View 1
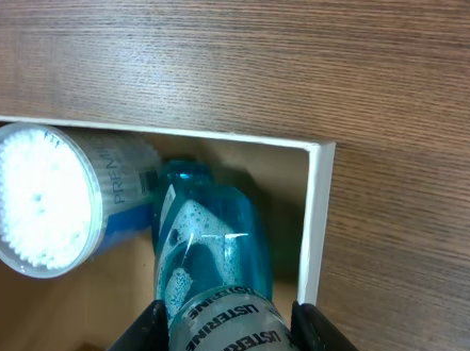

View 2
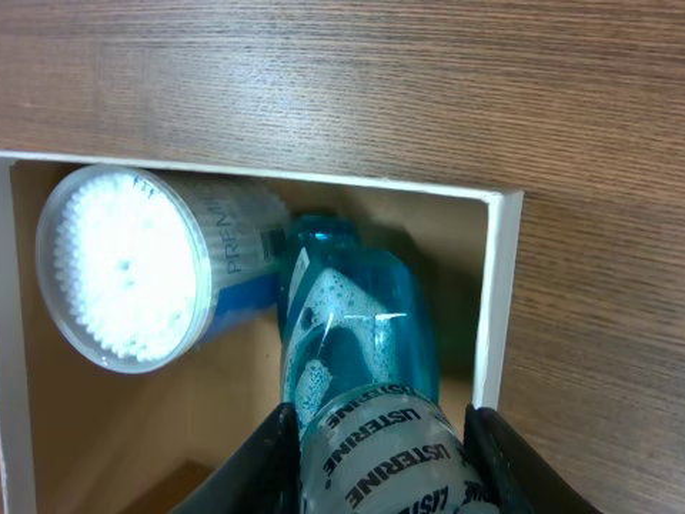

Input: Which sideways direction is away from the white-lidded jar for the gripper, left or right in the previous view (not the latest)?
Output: right
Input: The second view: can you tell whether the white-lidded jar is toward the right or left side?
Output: left
